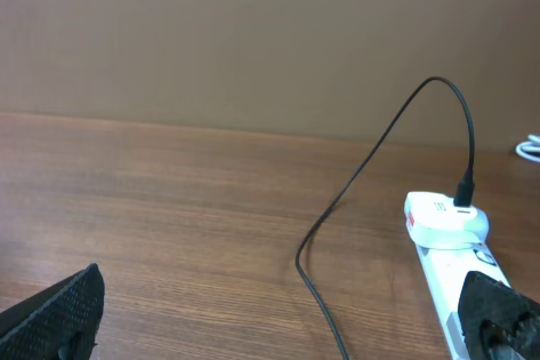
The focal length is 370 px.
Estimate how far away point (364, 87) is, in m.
0.588
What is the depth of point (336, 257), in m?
0.367
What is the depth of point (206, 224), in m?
0.407
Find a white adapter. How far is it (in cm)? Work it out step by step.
Location: (446, 228)
Edges: (427, 279), (492, 257)
Span in pixels = √((492 - 427)² + (279 - 257)²) = 69 px
Actual span ≈ 6.4 cm
Distance = focal length · actual span / span in pixels = 370 · 6.4 / 69 = 34.3 cm
